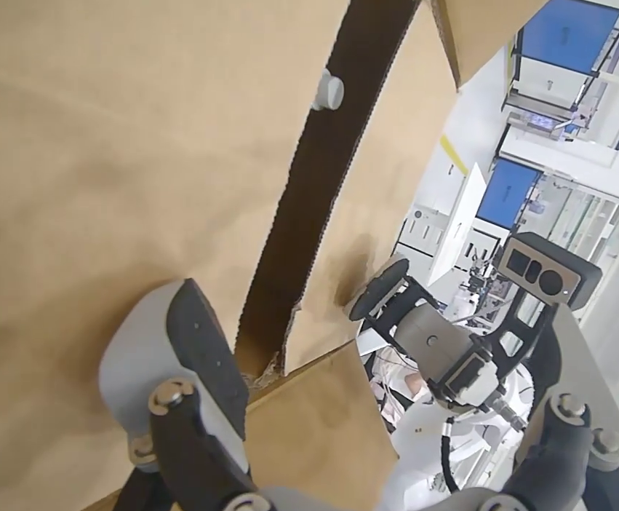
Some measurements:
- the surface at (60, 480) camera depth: 10.3 cm
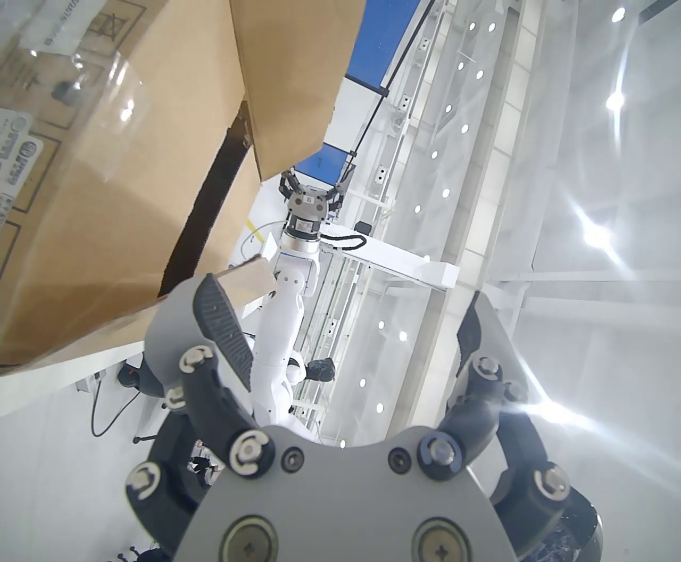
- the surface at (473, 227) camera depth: 512.1 cm
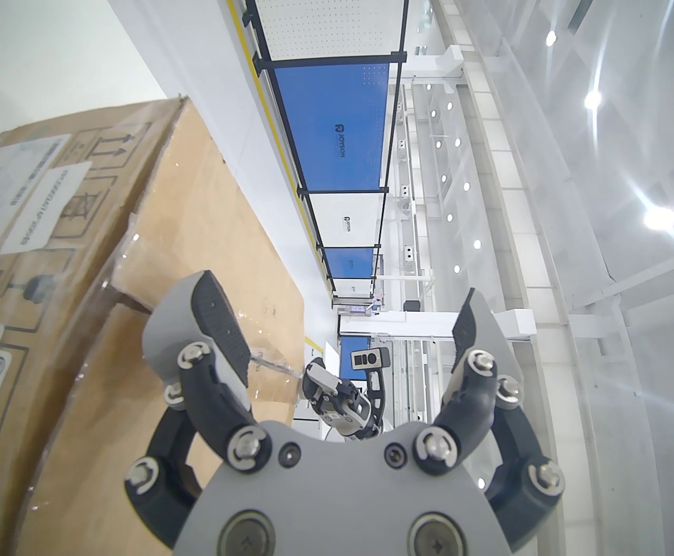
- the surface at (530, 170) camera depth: 486.3 cm
